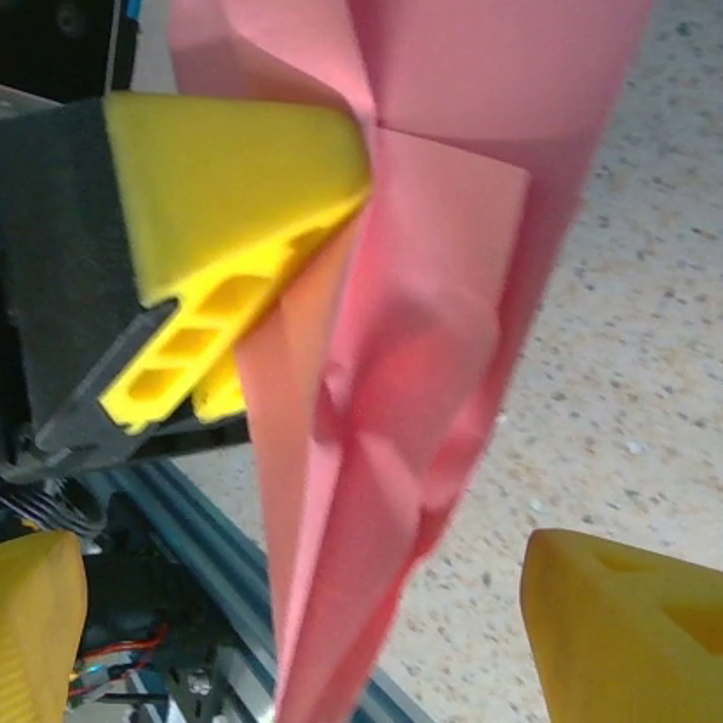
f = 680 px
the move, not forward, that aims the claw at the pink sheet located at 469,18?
Getting the TCP in line with the pink sheet located at 469,18 takes 0.023 meters right and 0.067 meters up.
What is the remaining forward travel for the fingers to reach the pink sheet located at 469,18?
The fingertips would come level with the pink sheet located at 469,18 after a forward move of 0.034 meters.
